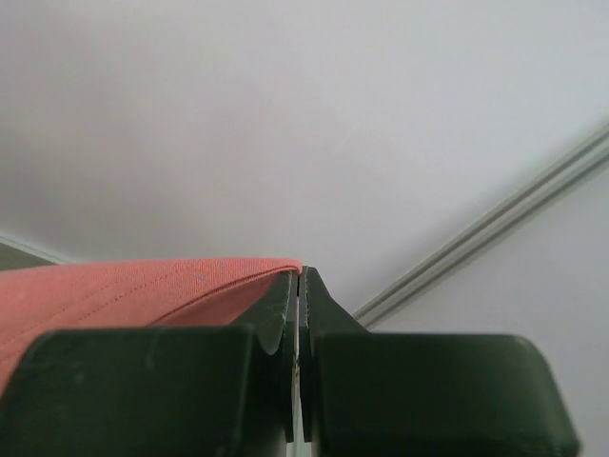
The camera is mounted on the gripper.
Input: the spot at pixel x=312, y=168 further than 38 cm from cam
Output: yes
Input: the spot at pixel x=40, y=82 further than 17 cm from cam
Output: yes
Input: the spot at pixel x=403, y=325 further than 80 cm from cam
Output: no
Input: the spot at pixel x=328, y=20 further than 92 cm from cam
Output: no
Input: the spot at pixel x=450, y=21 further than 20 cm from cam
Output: yes
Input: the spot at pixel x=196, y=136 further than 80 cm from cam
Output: no
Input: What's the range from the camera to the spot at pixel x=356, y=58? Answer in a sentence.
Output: The depth is 39.9 cm.
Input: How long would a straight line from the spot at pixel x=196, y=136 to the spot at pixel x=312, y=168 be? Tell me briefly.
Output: About 15.2 cm, straight-line.
